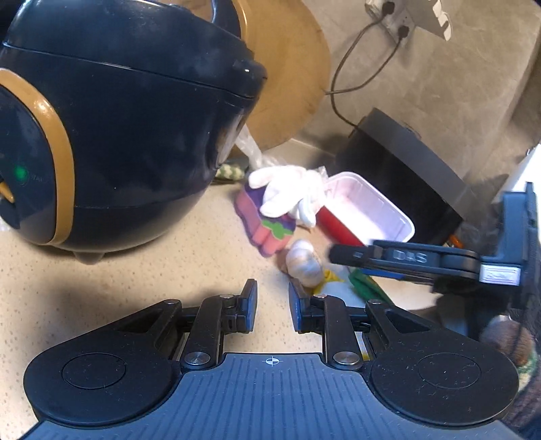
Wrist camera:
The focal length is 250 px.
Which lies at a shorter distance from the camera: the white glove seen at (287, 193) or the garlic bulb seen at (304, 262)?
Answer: garlic bulb
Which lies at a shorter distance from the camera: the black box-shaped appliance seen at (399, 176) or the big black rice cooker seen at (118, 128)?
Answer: big black rice cooker
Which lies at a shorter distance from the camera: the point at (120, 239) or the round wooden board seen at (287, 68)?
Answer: point at (120, 239)
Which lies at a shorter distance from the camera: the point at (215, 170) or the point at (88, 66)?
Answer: point at (88, 66)
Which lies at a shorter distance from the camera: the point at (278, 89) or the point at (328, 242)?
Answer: point at (278, 89)
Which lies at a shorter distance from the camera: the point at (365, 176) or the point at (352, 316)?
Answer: point at (352, 316)
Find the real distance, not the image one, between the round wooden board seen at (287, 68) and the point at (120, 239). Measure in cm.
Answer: 34.1
